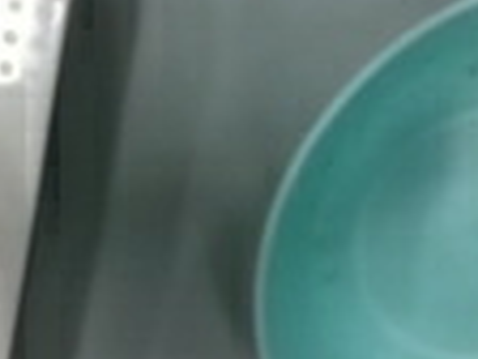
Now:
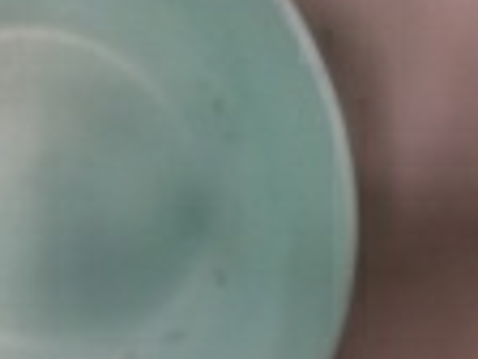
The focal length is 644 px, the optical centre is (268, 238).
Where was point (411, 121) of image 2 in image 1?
out of view
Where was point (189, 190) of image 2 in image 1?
out of view
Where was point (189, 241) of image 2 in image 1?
out of view
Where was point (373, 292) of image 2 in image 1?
out of view
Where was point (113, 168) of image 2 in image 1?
out of view
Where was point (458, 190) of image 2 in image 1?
out of view
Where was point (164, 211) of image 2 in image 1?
out of view
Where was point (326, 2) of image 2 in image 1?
out of view
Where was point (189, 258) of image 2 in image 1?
out of view
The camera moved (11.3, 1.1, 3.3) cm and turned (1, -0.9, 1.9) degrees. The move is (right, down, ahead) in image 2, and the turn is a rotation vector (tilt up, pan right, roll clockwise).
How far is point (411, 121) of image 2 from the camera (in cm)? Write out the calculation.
Same point in image 1: out of view, so can't triangulate
Depth by eye ~ 14.5 cm
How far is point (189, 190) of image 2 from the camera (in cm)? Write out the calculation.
Same point in image 1: out of view, so can't triangulate
Depth by eye ~ 14.9 cm
